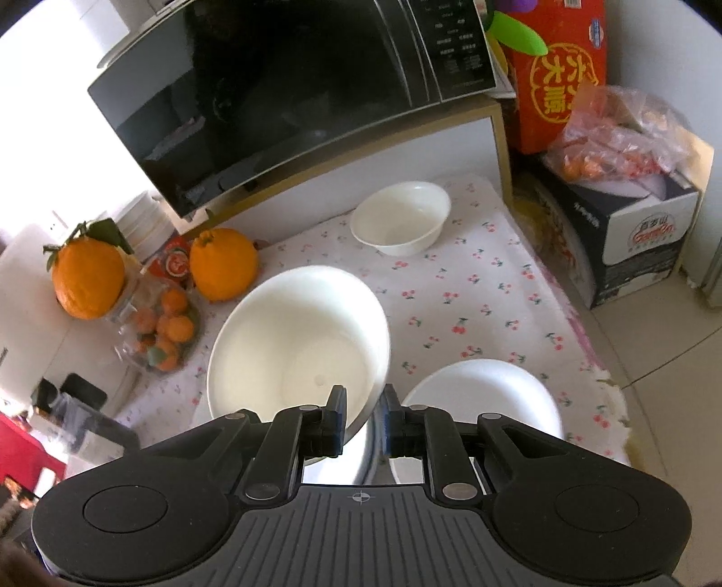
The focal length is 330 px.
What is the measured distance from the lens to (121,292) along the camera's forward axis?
33.6 centimetres

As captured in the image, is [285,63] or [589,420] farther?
[285,63]

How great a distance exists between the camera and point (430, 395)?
0.775ft

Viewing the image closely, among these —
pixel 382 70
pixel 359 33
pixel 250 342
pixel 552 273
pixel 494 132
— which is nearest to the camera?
pixel 250 342

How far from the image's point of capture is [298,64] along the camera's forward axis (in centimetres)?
29.6

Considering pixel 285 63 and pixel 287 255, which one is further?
pixel 287 255

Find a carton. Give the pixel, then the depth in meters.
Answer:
(631,226), 0.404 meters

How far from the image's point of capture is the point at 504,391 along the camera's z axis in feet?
0.731

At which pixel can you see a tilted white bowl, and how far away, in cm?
(297, 343), 19.5 cm

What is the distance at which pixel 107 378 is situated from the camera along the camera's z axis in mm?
380

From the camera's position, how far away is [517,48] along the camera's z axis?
1.049ft

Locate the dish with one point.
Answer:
[487, 397]

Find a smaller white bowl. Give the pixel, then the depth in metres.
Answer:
[401,216], 0.410 metres

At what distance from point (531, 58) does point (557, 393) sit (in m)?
0.527

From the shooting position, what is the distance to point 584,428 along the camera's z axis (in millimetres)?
203

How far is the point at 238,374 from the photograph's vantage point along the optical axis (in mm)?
181

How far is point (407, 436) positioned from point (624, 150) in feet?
1.681

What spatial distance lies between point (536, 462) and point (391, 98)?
39.1cm

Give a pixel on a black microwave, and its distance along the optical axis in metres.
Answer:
(280, 90), 0.315 metres

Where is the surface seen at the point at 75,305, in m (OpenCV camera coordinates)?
(-0.326, -0.007, 0.280)

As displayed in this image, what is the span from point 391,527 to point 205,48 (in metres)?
0.424

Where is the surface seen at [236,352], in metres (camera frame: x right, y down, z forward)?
(-0.073, 0.024, 0.184)
